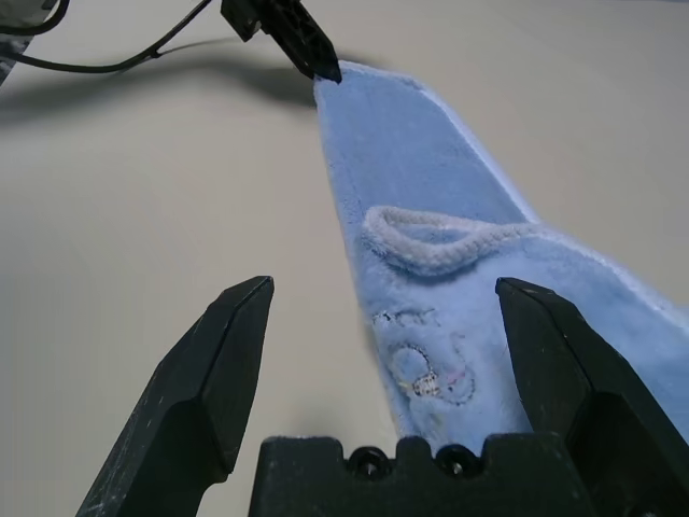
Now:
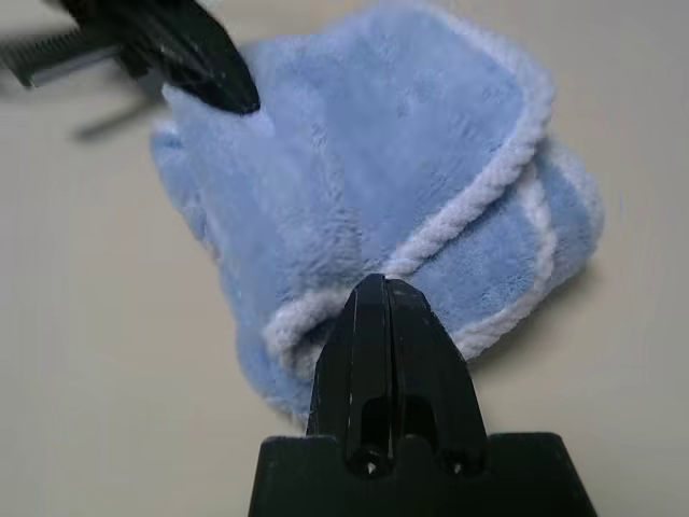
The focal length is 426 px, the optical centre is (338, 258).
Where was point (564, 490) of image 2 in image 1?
on the gripper
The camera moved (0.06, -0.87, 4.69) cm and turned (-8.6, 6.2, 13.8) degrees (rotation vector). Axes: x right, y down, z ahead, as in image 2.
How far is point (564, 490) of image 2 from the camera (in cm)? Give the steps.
In image 1: it moves with the camera, so can't triangulate
Estimated depth ≈ 5.8 cm
